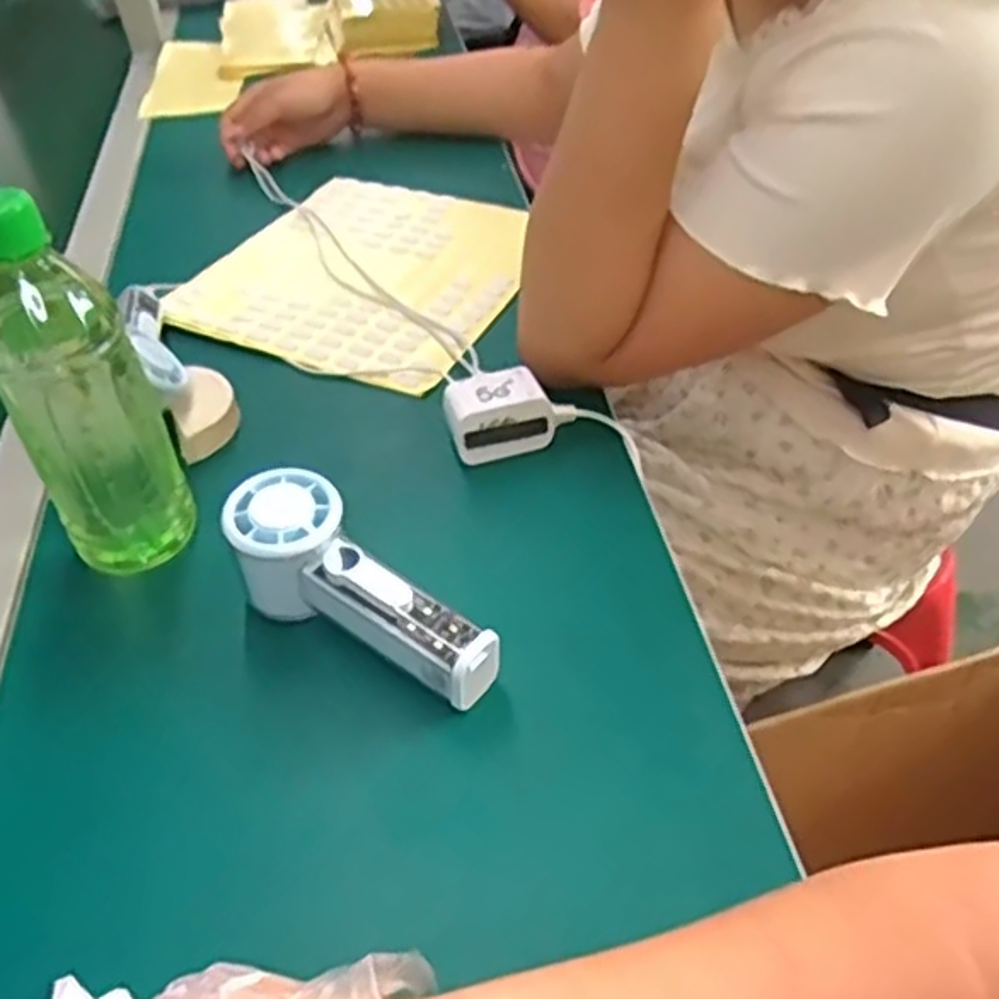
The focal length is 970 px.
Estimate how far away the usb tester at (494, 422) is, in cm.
58.5
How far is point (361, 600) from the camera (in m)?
0.452
